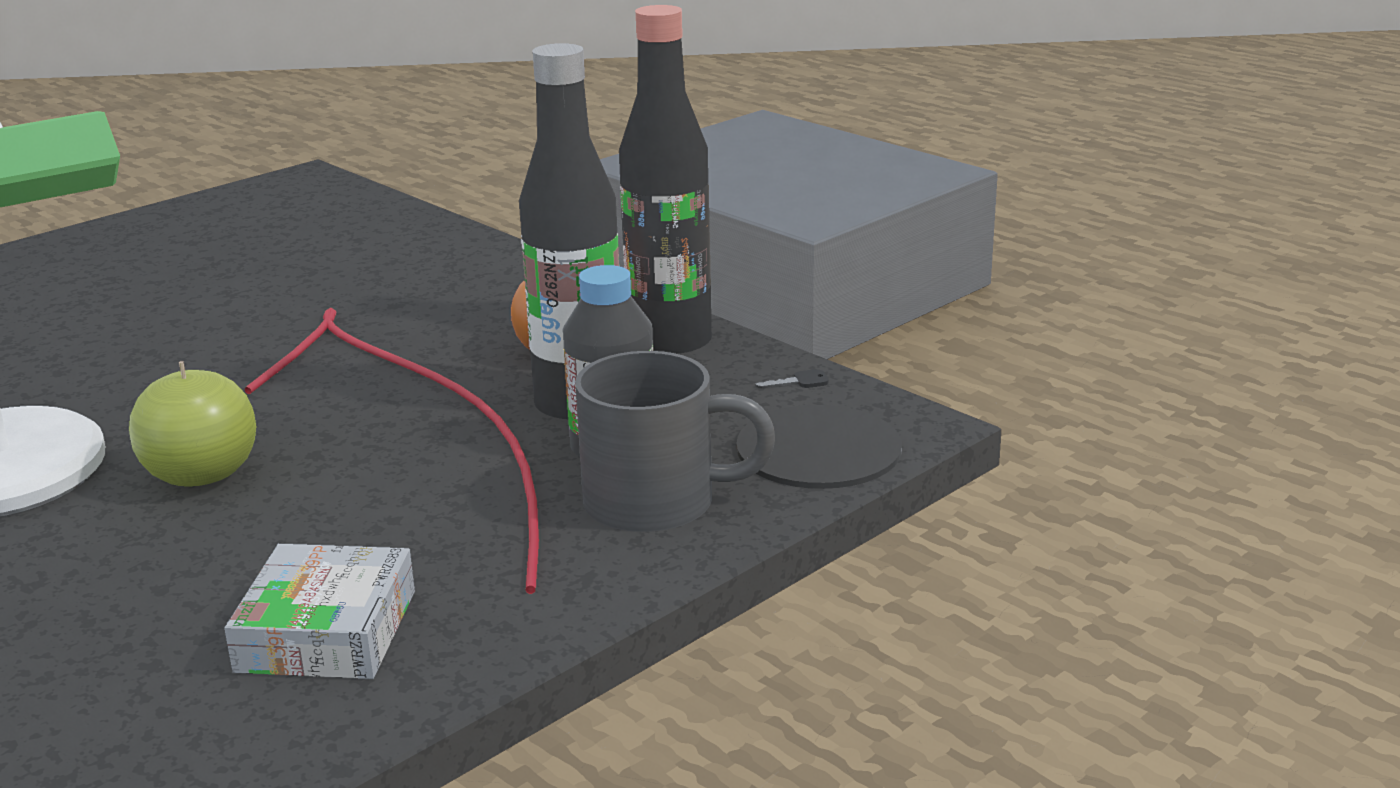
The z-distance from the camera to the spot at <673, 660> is 184.6 centimeters.
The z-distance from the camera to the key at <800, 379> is 106.0 centimeters.
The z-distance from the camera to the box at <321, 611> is 78.3 centimeters.
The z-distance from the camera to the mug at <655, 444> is 87.3 centimeters.
